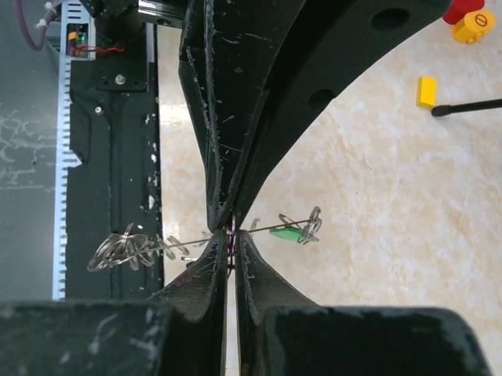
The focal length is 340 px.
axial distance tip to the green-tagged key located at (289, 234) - 17.7 centimeters
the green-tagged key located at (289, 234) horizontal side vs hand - right
